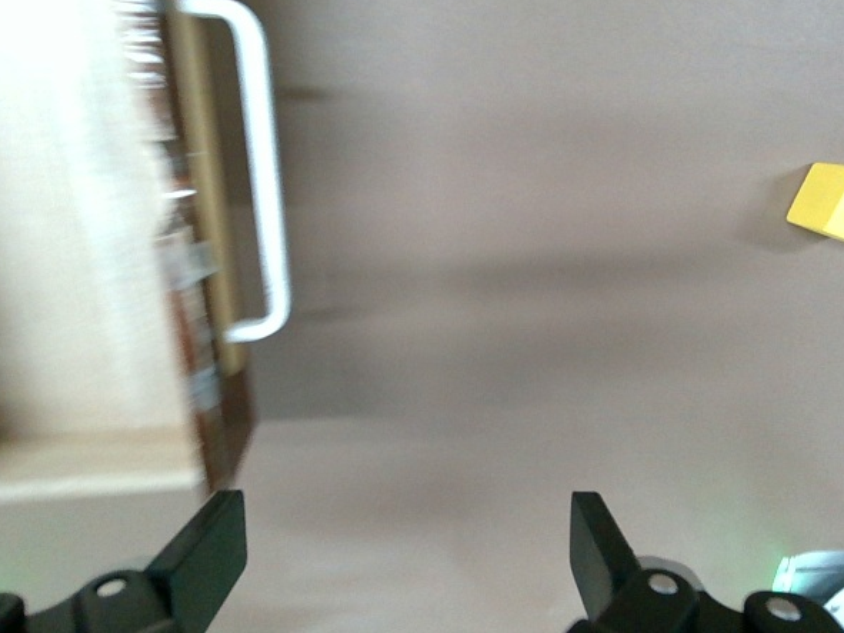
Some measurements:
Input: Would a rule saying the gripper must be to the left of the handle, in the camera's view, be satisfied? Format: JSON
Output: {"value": "no"}
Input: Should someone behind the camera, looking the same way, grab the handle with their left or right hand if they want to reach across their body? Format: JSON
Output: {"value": "right"}
